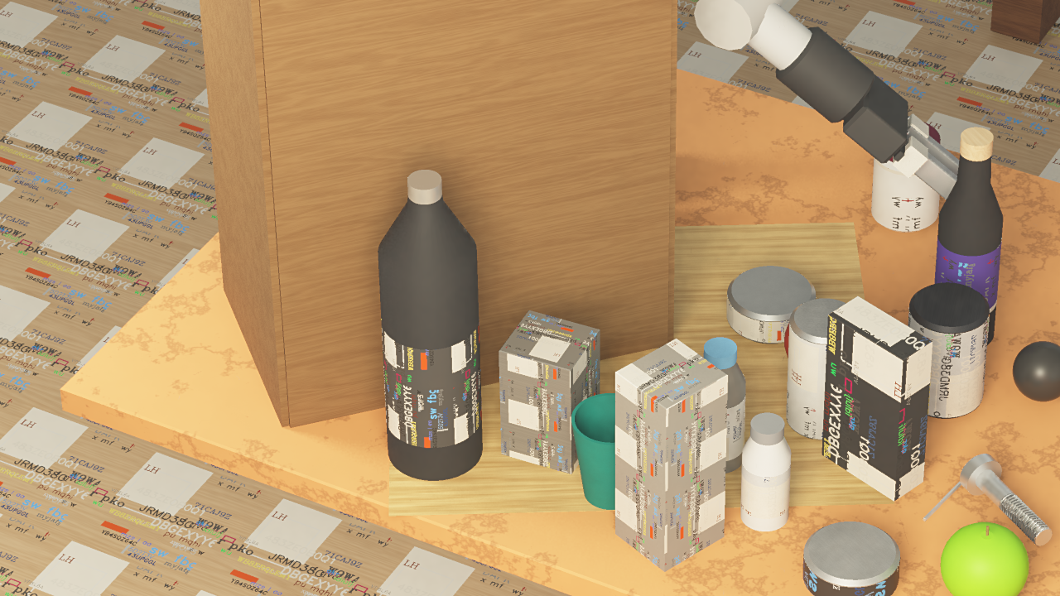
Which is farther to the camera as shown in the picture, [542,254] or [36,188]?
[36,188]

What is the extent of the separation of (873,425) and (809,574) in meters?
0.164

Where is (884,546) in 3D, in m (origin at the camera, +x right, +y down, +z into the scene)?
(0.312, 0.219, 3.300)

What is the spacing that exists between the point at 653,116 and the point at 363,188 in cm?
27.6

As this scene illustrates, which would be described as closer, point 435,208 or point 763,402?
point 435,208

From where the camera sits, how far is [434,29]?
10.732 feet

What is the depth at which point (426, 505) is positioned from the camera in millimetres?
3405

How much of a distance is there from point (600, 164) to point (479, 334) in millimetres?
206

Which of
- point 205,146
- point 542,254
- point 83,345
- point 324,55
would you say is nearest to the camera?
point 324,55

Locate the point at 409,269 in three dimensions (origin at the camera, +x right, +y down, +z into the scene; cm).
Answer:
(-10.6, -2.5, 328.7)

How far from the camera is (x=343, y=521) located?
4342 millimetres

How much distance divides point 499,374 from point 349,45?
1.141 feet

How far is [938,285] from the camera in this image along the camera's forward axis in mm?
3469

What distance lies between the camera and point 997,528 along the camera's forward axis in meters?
3.266

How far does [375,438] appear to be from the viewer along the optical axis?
3480mm

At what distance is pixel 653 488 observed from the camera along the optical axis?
328.3cm

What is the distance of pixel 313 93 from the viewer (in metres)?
3.272
